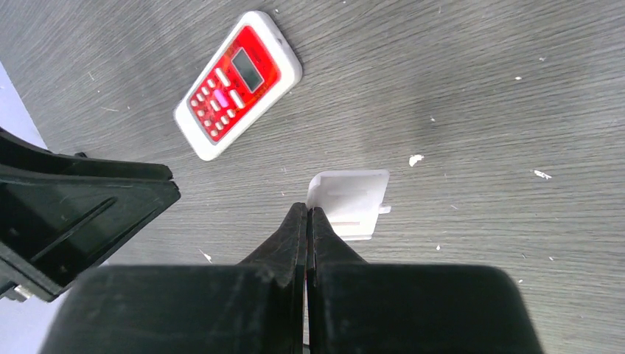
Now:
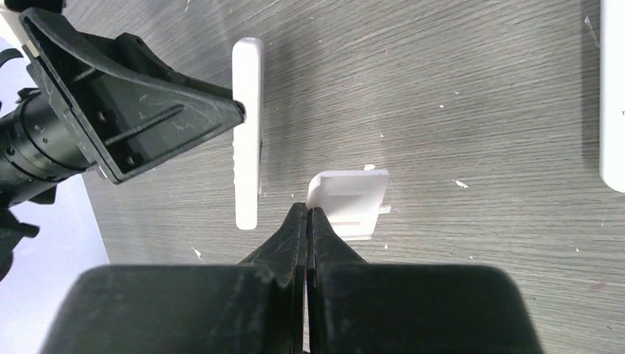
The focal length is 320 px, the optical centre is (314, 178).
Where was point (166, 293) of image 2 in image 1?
on the gripper
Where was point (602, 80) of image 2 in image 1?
out of view
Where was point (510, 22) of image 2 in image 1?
out of view
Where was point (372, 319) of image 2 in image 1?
on the gripper
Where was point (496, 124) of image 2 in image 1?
[598, 97]
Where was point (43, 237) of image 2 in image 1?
hidden
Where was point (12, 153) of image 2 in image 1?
out of view
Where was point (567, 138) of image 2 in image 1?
out of view
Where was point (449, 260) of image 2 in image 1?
[521, 262]
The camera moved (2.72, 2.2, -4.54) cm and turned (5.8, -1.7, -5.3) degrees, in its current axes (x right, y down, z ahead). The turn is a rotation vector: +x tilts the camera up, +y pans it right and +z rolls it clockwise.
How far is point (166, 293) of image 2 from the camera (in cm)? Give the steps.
Match in image 1: it moves with the camera, so can't triangulate
Depth ≈ 3.2 cm
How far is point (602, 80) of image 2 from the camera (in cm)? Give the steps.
Match in image 1: out of view, so can't triangulate
Depth ≈ 14.1 cm
